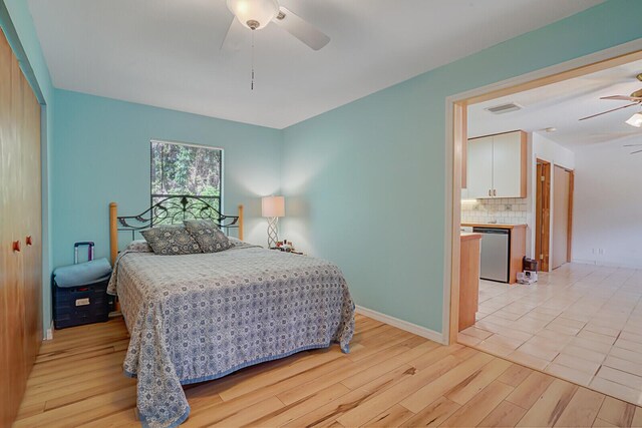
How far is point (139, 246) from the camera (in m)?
3.38
